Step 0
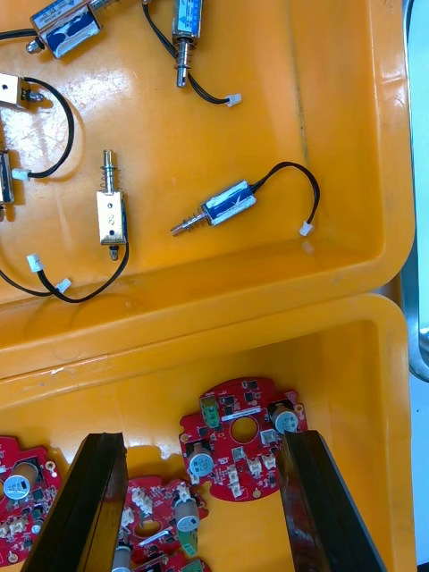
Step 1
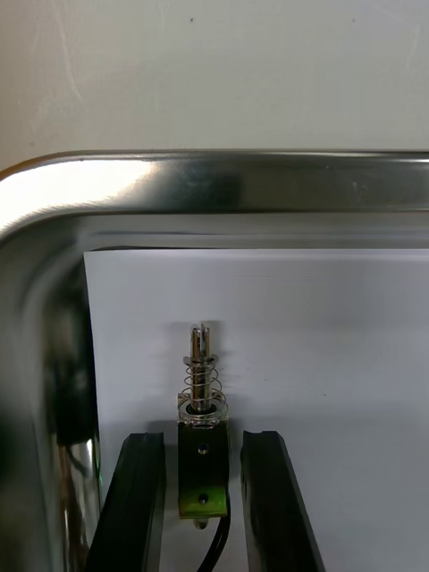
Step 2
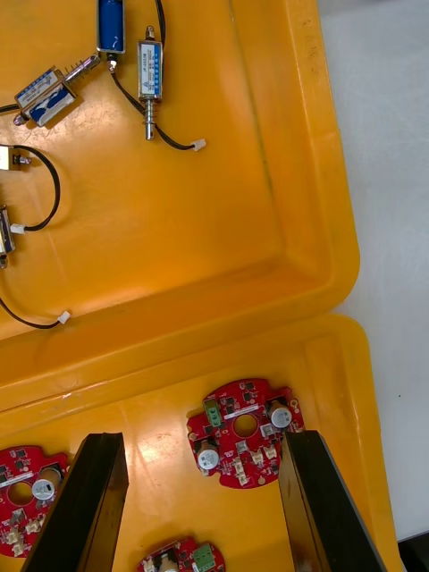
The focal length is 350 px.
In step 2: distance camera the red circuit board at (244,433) about 282 millimeters
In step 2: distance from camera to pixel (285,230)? about 241 millimeters
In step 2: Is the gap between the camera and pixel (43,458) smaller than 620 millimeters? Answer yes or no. yes
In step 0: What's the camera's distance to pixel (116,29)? about 187 millimeters
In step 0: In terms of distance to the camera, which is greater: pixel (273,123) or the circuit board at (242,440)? the circuit board at (242,440)
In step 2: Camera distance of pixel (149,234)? about 238 millimeters
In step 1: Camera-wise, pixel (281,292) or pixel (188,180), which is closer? pixel (188,180)
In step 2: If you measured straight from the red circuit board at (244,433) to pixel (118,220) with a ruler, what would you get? about 192 millimeters
